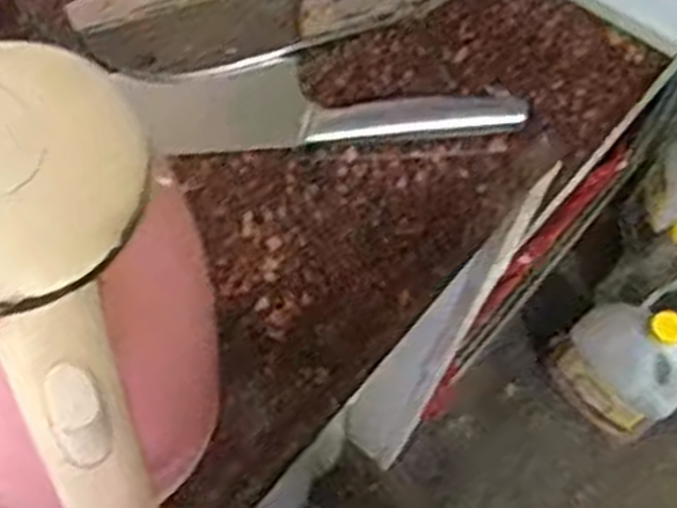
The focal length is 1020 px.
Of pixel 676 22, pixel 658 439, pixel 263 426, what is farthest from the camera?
pixel 658 439

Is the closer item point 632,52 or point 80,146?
point 80,146

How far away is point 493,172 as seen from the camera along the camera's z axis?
0.631 meters

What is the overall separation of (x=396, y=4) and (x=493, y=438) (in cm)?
81.7

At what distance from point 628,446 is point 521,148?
0.785 metres

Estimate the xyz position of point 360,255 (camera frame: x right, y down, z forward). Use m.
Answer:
(0.012, 0.000, 0.599)

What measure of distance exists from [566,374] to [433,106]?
774 mm

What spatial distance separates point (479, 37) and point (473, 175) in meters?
0.279

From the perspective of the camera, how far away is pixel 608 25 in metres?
0.878

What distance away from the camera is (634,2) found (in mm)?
857

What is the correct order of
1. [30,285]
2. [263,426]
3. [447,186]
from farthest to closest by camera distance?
1. [447,186]
2. [263,426]
3. [30,285]

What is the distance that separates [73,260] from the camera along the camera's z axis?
1.043 feet

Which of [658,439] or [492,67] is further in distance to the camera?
[658,439]

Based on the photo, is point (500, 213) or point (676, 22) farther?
point (676, 22)

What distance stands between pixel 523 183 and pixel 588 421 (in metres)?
0.767

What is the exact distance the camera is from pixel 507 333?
1.356m

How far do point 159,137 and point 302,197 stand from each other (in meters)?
0.429

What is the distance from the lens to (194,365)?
1.544 feet

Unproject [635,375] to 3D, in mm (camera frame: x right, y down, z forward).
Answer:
(343, 141, 1278)

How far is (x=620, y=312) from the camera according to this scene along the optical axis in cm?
126.5

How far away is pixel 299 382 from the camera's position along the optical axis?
1.854 ft

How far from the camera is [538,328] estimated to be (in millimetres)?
1346

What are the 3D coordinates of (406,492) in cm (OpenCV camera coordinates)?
(8.2, 30.1, 134.1)
